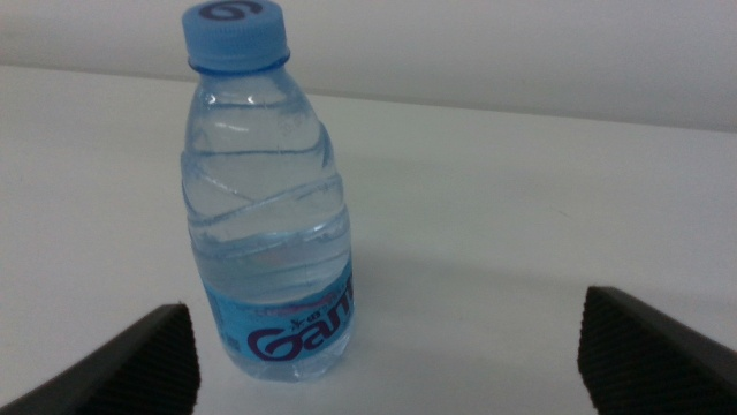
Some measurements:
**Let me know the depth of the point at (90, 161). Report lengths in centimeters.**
~39.7 centimeters

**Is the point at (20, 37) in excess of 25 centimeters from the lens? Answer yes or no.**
yes

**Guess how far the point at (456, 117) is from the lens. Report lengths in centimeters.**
~46.1 centimeters

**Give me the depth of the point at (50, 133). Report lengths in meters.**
~0.430 meters

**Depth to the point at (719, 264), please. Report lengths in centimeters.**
~30.8 centimeters

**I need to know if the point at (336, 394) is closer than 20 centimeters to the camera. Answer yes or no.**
no

